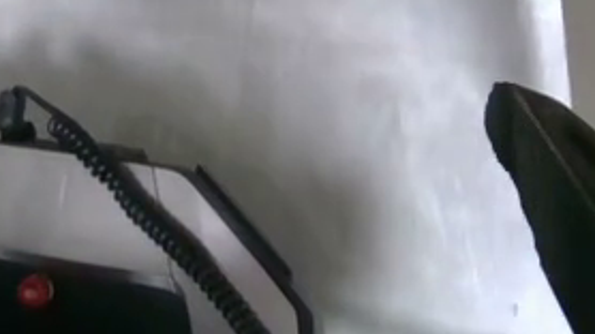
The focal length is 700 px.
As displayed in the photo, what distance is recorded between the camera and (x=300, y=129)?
0.793 metres

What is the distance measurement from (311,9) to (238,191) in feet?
0.720

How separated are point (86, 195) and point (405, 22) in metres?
0.404

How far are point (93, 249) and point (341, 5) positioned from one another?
395mm

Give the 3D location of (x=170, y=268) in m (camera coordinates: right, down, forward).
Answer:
(-0.103, 0.081, 0.560)

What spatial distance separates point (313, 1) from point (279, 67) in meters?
0.083

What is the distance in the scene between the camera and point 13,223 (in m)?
0.564

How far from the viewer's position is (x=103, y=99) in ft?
2.649

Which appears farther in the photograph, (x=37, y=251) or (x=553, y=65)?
(x=553, y=65)

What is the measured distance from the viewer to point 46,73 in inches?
31.90

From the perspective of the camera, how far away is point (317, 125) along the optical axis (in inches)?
31.16

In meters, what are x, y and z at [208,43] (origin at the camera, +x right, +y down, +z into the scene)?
(-0.103, -0.141, 0.796)

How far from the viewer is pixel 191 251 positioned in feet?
1.799

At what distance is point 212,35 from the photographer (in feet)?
2.608

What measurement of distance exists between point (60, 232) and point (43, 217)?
19 mm

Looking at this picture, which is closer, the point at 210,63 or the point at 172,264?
the point at 172,264

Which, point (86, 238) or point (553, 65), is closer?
point (86, 238)

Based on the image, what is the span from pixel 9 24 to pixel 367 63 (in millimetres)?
430

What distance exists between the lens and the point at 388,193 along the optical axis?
79.2 cm

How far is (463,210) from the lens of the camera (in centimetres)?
78.8

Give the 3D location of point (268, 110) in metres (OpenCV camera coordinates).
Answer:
(-0.035, -0.064, 0.794)
